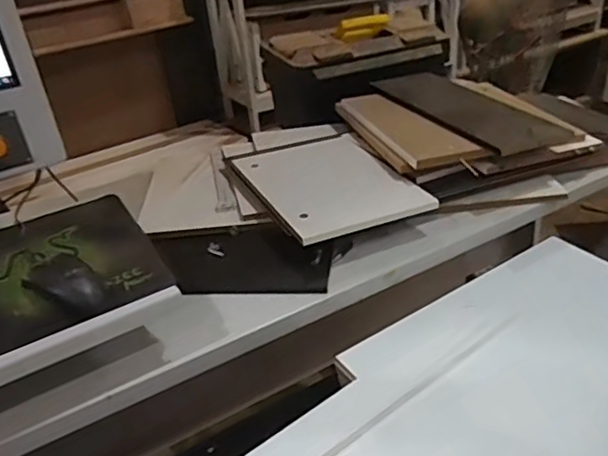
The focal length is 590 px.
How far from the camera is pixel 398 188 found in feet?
3.276

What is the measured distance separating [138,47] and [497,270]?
1669 millimetres

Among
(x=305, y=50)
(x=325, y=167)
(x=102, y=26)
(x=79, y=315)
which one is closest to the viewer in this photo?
(x=79, y=315)

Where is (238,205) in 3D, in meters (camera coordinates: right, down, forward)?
(-0.109, -0.034, 1.043)

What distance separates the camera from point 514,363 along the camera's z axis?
27.12 inches

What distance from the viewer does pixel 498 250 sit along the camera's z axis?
1496 millimetres

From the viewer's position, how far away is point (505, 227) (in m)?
1.013

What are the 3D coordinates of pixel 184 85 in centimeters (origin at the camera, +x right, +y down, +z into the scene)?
(-44.3, -53.4, 235.8)

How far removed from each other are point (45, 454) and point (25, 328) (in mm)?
464

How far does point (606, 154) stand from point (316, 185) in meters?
0.570

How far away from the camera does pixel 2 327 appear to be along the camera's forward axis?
66.6 centimetres

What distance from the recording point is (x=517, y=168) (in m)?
1.028

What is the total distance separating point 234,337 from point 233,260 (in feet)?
0.515

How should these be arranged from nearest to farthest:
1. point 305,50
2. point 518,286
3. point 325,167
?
1. point 518,286
2. point 325,167
3. point 305,50

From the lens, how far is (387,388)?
0.725 meters

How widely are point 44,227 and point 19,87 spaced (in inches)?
6.84

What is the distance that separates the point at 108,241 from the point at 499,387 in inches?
20.72

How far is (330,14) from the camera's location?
236.5cm

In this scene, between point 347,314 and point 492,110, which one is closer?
point 492,110

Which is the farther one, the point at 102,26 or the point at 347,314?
the point at 102,26

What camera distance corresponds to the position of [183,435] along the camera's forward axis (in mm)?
1232

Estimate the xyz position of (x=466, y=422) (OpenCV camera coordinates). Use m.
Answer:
(0.190, 0.227, 0.651)

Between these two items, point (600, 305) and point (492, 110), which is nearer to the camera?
point (600, 305)
